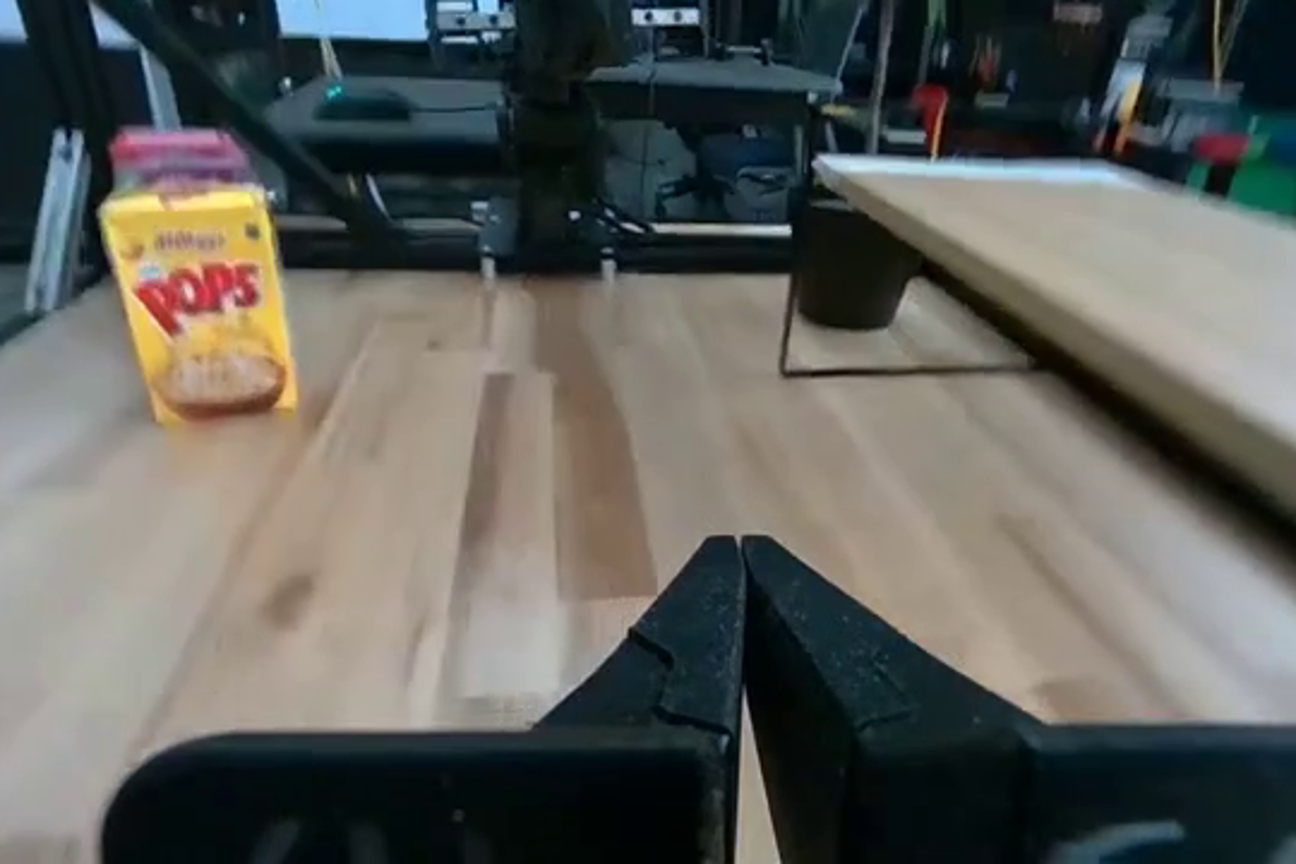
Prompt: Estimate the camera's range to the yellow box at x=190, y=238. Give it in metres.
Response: 0.397 m

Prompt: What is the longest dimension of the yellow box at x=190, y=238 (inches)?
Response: 4.8 in

